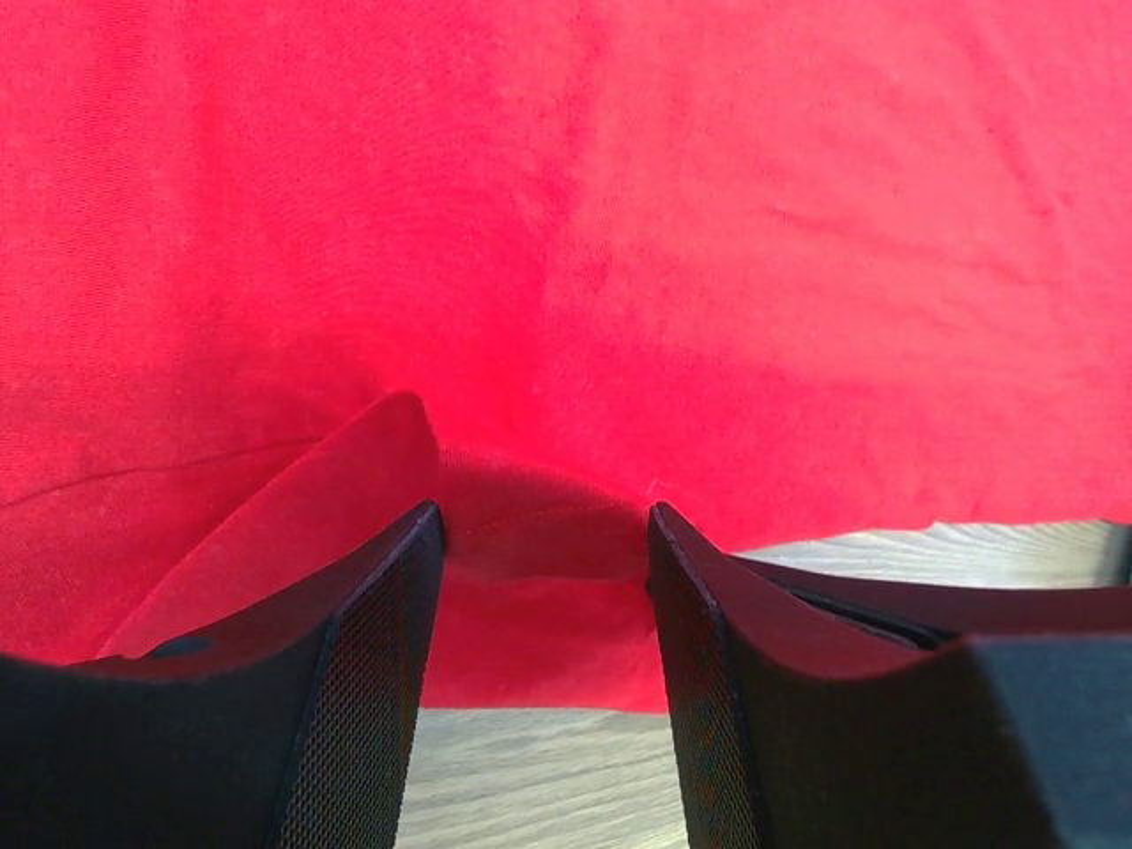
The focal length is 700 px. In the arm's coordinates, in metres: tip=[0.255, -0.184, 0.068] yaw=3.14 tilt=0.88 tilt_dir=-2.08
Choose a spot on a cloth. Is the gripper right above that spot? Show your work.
Cloth: pixel (543, 266)
Going straight down, the gripper lands at: (526, 513)
Gap right in the picture ≈ 0.029 m
Gap up in the picture ≈ 0.060 m
Picture right, in the arm's axes = (cos(yaw), sin(yaw)) = (cos(3.14), sin(3.14)) = (-1.000, 0.002)
Picture up, in the arm's axes = (-sin(yaw), cos(yaw)) = (-0.002, -1.000)
Move = gap right × picture right + gap up × picture up = 0.029 × (-1.000, 0.002) + 0.060 × (-0.002, -1.000) = (-0.029, -0.060) m
New position = tip + move = (0.255, -0.184) + (-0.029, -0.060) = (0.226, -0.244) m
Length of the move = √((-0.029)² + (-0.060)²) = 0.067 m
Lined up (within 0.02 m)? 0.067 ≥ 0.02, so no
